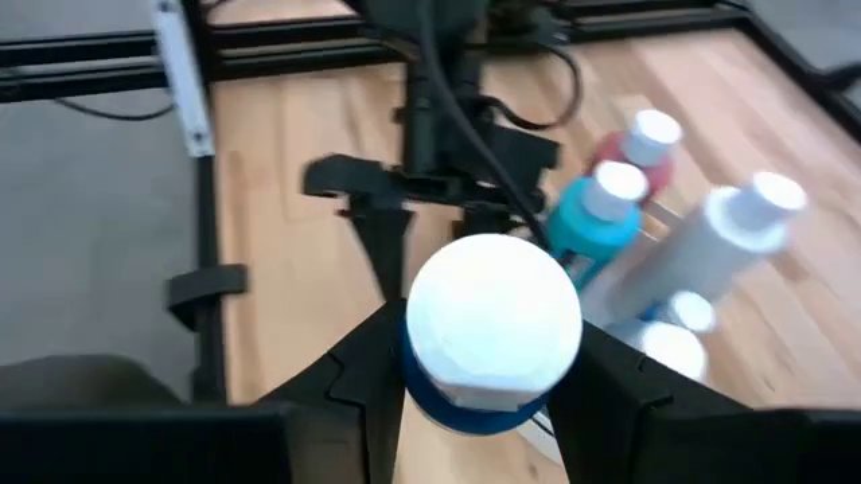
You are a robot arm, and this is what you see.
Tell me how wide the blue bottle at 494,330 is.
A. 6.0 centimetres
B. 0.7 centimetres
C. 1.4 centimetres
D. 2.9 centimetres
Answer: D. 2.9 centimetres
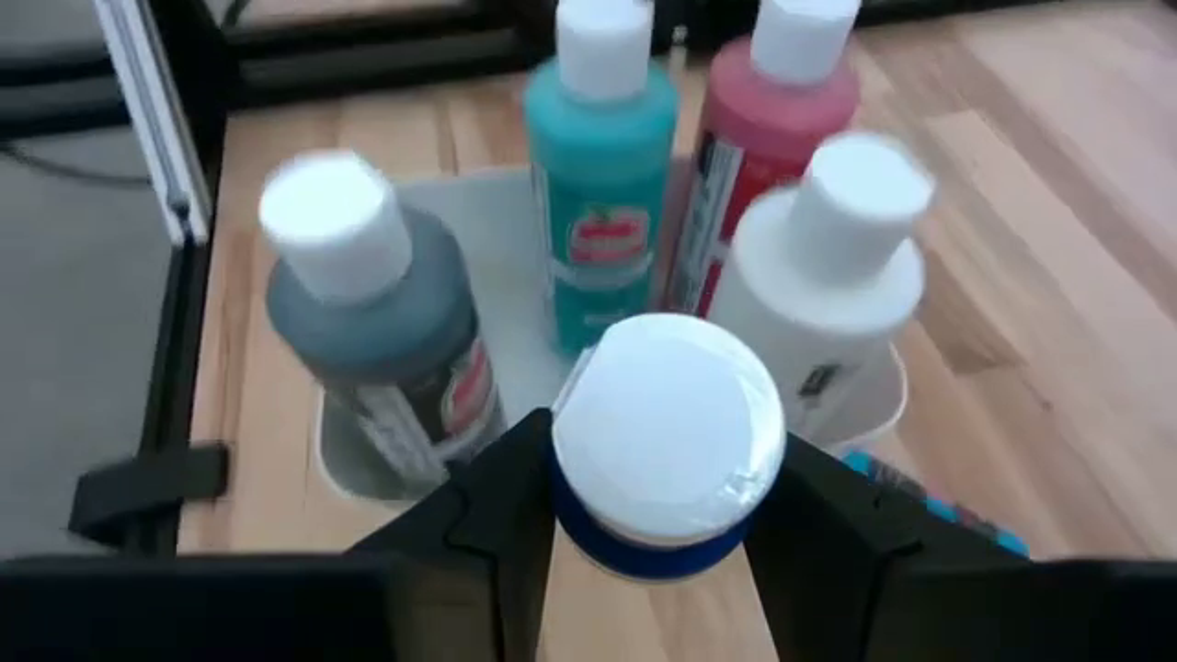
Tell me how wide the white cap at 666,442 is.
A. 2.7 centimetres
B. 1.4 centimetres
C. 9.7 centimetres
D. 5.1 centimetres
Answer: A. 2.7 centimetres
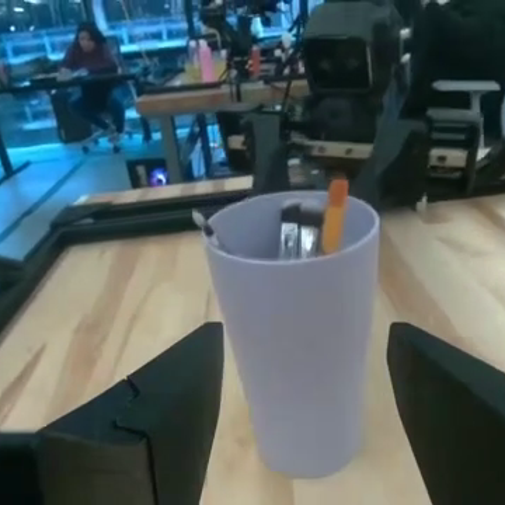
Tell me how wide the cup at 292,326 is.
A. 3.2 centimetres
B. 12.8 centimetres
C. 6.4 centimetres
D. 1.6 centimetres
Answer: C. 6.4 centimetres
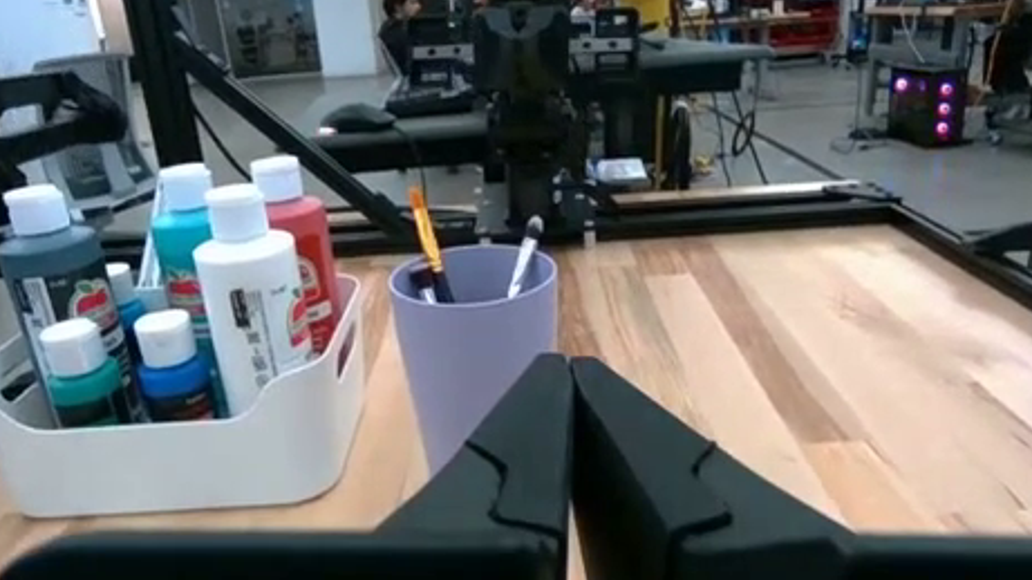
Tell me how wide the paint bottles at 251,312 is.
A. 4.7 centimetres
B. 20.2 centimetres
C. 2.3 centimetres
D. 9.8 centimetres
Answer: A. 4.7 centimetres
